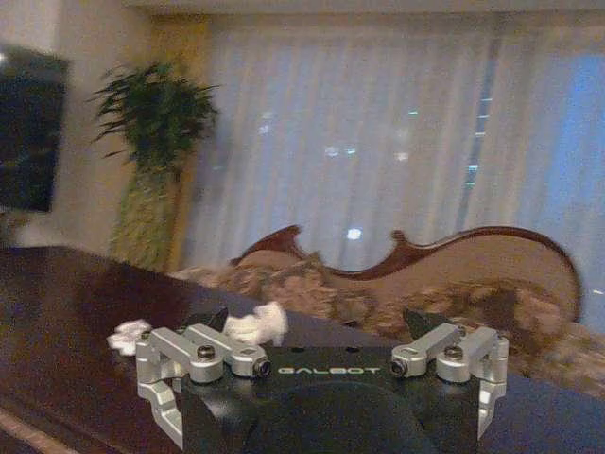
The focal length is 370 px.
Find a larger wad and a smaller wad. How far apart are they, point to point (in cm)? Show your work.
Larger wad: pixel (257, 324), depth ~ 51.5 cm
Smaller wad: pixel (128, 337), depth ~ 43.2 cm
Gap in the image plane ~ 14.4 cm
Depth gap = 51.5 - 43.2 = 8.3 cm
Straight-line distance = sqrt(gap in the image plane**2 + depth gap**2) = sqrt(14.4**2 + 8.3**2) = 16.6 cm
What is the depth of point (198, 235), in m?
3.016
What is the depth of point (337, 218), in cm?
266.1
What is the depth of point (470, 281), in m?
1.538
